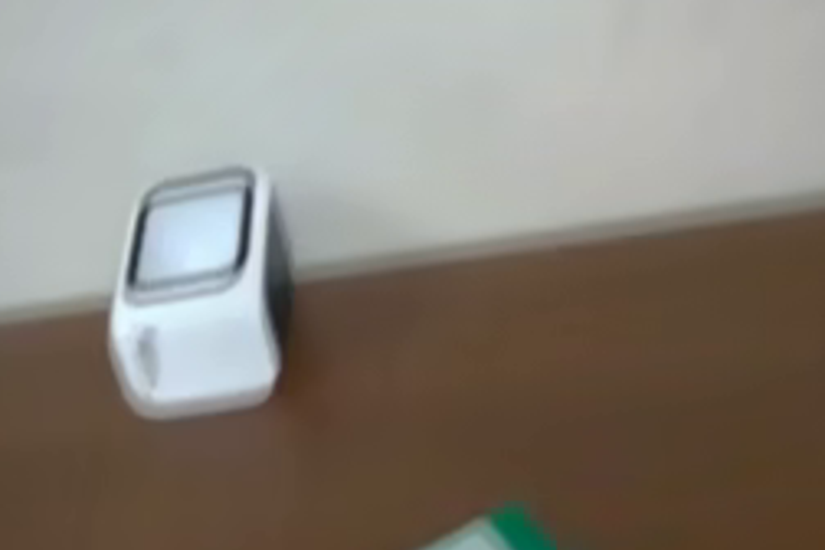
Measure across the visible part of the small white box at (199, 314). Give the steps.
Real span ≈ 14.0 cm
Edge pixels: (199, 178), (199, 414)
Span in the image = 414 - 178 = 236 px
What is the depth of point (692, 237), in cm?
61.5
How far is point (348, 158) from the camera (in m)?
0.658
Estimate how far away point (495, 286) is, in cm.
62.6
